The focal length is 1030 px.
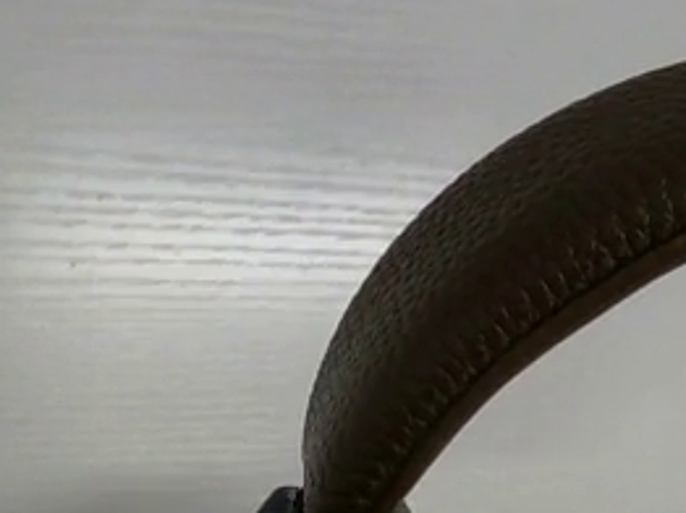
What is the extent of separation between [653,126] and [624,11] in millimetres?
286

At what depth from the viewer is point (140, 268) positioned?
11.38 inches

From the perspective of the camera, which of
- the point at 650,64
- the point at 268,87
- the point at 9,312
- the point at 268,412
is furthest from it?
the point at 650,64

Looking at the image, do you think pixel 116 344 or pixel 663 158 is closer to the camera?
pixel 663 158

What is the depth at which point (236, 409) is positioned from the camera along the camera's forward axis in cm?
29.1

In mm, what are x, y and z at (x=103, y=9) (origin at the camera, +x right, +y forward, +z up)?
(-67, 301, 68)

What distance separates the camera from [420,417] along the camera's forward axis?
0.105m

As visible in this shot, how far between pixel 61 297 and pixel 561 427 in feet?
0.534

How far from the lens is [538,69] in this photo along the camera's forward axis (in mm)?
355

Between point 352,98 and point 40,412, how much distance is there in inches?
5.26

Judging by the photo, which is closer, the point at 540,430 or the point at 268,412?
the point at 268,412

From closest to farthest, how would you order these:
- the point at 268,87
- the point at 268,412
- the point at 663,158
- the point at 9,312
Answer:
the point at 663,158 → the point at 9,312 → the point at 268,412 → the point at 268,87

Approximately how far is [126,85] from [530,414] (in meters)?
0.159

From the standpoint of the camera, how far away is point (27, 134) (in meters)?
0.285

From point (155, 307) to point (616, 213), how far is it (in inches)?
8.03

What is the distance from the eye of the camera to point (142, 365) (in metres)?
0.284

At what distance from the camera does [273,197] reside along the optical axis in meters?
0.309

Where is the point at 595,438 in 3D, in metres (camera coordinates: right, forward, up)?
(0.084, 0.335, -0.061)

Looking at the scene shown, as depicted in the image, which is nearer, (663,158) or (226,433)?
(663,158)

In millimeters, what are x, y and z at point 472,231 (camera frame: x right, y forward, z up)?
(14, 110, 2)

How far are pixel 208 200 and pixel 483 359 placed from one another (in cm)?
20.6

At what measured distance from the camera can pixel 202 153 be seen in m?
0.303

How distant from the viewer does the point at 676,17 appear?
0.383m
